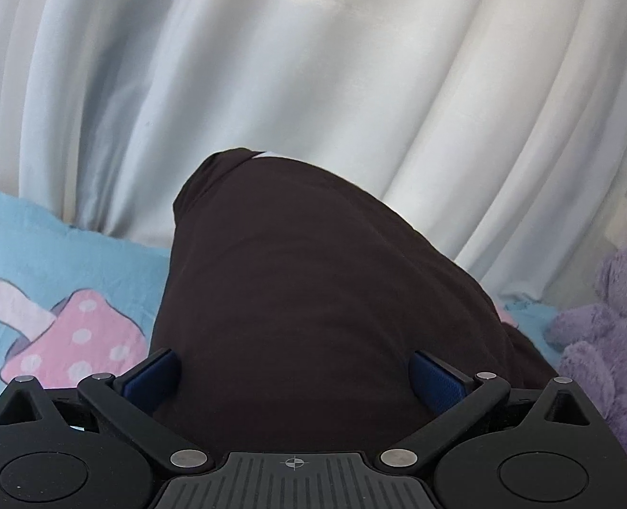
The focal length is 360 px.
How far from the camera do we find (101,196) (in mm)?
394

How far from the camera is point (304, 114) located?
39.0 centimetres

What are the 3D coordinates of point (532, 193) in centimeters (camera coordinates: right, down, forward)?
(37.3, -10.7, 51.8)

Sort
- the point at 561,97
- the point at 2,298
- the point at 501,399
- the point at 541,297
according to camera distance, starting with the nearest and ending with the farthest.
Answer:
the point at 501,399, the point at 2,298, the point at 561,97, the point at 541,297

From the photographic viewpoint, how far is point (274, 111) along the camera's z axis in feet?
1.253

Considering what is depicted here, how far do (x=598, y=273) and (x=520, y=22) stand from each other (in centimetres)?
39.3

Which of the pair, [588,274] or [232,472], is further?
[588,274]

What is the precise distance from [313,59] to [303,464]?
390 millimetres

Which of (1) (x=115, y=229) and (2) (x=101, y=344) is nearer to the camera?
(2) (x=101, y=344)

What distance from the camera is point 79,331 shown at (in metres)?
0.210

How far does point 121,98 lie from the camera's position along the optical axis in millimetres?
337

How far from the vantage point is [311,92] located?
14.77 inches

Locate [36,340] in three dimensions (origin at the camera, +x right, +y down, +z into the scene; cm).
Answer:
(-19.0, 5.7, 18.5)

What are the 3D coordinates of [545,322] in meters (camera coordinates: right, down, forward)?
(0.398, 0.109, 0.507)

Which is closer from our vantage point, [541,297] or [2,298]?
[2,298]

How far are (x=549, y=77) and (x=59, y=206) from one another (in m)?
0.700

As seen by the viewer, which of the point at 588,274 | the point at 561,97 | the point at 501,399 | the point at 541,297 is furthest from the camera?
the point at 541,297

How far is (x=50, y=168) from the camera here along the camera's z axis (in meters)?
0.334

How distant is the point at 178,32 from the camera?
1.008ft

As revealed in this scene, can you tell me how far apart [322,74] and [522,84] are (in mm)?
287

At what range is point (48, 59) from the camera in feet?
0.850

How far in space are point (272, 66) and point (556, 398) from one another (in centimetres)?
38.5

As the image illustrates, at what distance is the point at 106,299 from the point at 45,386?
0.306ft
